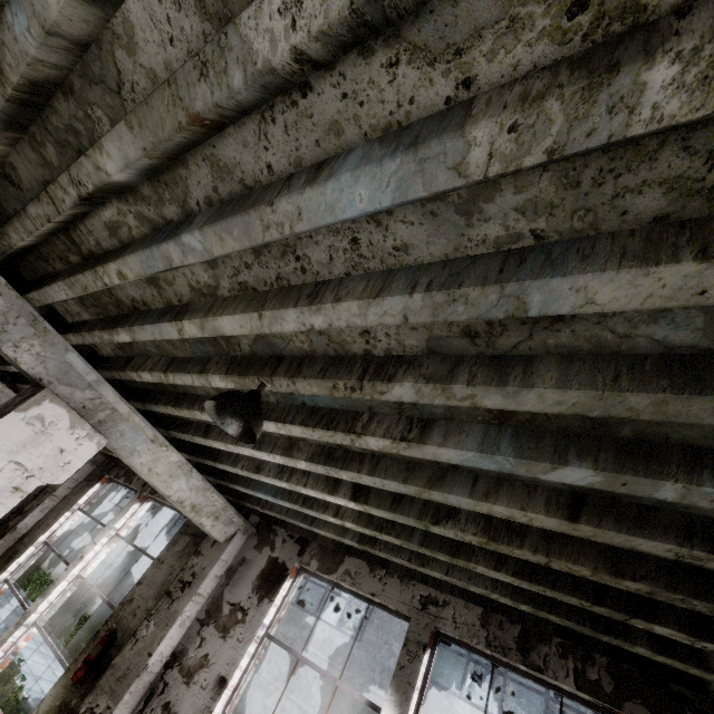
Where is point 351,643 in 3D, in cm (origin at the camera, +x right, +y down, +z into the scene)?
(-18, 1016, 1268)

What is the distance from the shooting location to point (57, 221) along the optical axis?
254 centimetres

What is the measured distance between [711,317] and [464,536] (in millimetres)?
2201

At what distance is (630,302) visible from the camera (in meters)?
1.15

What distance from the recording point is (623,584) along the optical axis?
2207 mm

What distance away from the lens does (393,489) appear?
9.17 feet

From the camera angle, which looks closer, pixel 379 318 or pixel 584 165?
pixel 584 165

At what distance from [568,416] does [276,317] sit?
162 cm

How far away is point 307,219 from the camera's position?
1.50m

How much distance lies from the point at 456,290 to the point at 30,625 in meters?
8.66

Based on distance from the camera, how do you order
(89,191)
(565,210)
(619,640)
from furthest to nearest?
1. (619,640)
2. (89,191)
3. (565,210)

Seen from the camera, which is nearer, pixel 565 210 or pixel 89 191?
pixel 565 210

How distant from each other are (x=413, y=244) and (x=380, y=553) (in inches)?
143

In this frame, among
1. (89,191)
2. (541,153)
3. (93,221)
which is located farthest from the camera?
(93,221)

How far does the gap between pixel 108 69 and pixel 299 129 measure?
1.04 metres

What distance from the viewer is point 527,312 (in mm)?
1331

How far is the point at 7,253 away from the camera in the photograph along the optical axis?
10.8 feet

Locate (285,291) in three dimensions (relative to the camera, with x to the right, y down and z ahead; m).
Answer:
(-0.41, -0.38, 2.06)

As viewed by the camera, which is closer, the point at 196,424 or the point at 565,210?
the point at 565,210

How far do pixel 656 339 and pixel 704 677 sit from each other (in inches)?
114

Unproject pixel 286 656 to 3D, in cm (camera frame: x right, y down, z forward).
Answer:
(-261, 1103, 1315)

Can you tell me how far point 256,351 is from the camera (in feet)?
8.90

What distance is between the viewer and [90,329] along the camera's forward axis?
360 centimetres
